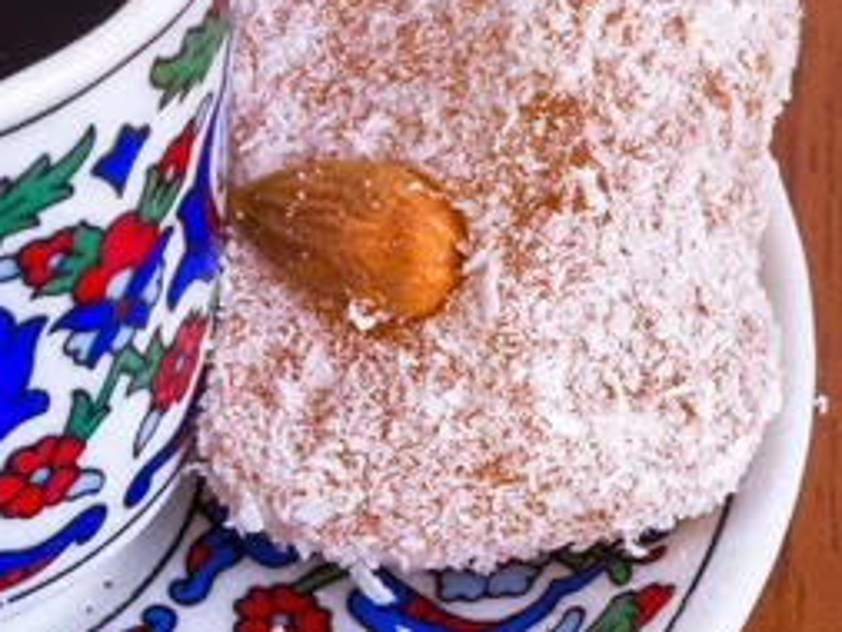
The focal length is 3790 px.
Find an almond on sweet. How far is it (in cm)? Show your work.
Position in the image: (357, 234)
Edges: (231, 194), (460, 267)
Size in pixels = √((460 - 231)² + (267 - 194)²) = 240 px
Physical size ≈ 1.8 cm
Depth = focal length × physical size / size in pixels = 3790 × 1.8 / 240 = 28.4 cm
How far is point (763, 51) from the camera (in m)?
0.292
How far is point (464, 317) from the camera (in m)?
0.282
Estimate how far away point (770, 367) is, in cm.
28.7
